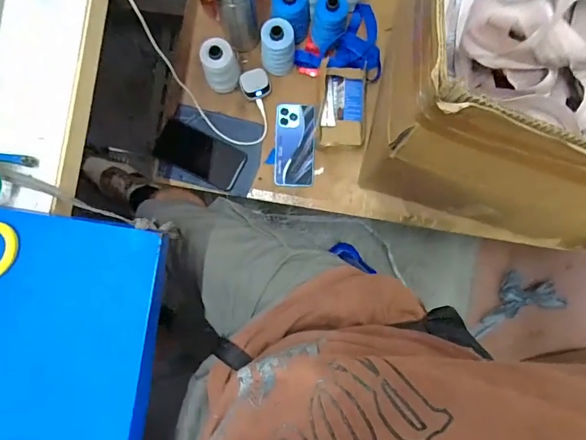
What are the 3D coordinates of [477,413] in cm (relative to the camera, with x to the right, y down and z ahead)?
(9.9, 10.3, 21.8)

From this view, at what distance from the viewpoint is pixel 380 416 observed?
10.15 inches

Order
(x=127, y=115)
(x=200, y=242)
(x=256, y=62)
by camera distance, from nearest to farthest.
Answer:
1. (x=200, y=242)
2. (x=256, y=62)
3. (x=127, y=115)

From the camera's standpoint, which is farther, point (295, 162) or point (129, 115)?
point (129, 115)

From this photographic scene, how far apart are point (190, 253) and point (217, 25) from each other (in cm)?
54.1

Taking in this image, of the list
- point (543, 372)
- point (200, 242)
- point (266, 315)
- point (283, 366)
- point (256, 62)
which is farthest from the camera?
point (256, 62)

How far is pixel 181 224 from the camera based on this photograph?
0.599 meters

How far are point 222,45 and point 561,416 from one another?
0.710 m

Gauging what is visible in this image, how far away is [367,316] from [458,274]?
96.9 cm

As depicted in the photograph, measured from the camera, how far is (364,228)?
3.971ft

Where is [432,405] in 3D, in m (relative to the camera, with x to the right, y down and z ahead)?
(0.081, 0.108, 0.238)

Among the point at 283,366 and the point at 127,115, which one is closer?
the point at 283,366

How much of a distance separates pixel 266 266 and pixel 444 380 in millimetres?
323

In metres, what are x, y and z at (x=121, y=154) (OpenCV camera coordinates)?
(-0.459, -0.175, 1.096)

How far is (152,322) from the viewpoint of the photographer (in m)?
0.407

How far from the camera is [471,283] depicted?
1.316 meters

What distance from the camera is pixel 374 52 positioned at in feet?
2.577

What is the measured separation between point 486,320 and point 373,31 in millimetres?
924

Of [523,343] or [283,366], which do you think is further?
[523,343]

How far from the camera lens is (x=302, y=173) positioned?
2.708 ft

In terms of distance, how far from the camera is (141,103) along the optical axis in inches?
45.18

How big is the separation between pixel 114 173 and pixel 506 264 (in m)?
1.124

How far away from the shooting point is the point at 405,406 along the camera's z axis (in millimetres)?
253
